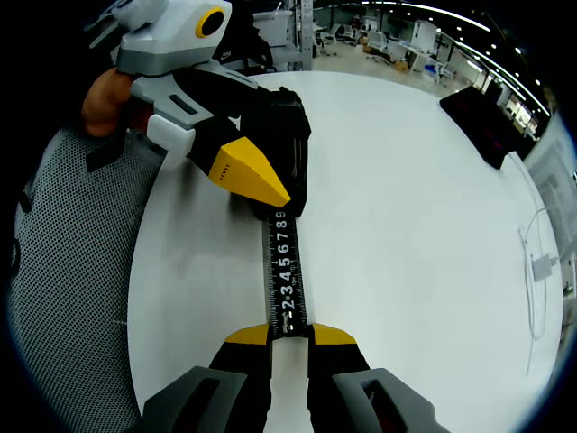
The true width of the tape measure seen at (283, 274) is 2.3 cm.
